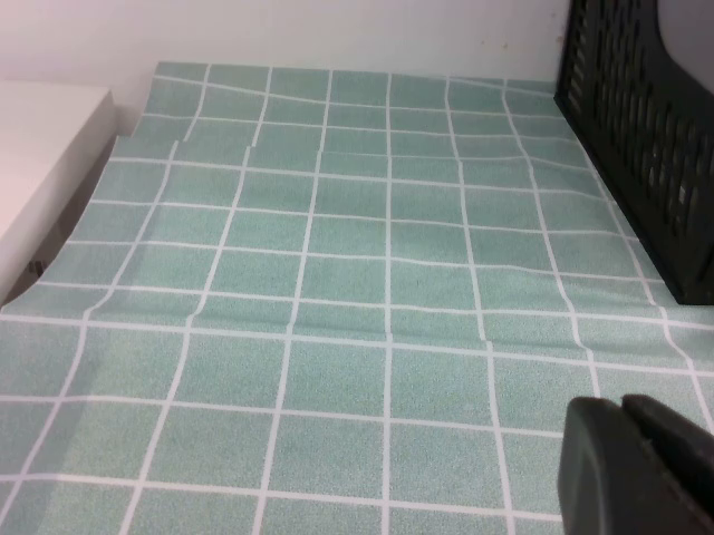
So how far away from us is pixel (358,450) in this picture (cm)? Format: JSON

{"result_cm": 28.9}

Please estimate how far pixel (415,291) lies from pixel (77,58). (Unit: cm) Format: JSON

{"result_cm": 38.4}

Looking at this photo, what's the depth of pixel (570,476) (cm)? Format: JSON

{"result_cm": 11.2}

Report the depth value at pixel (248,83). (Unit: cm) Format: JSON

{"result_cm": 56.1}

